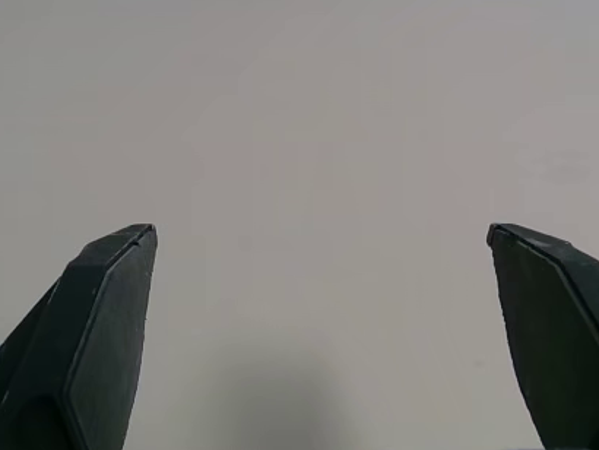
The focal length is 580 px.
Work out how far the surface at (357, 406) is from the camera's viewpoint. ~0.189 m
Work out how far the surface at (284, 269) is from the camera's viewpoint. ~0.229 m
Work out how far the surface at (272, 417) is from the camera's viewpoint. ~0.183 m
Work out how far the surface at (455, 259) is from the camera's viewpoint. ~0.238 m
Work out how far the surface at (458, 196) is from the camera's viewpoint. ~0.266 m
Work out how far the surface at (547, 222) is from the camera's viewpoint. ~0.257 m
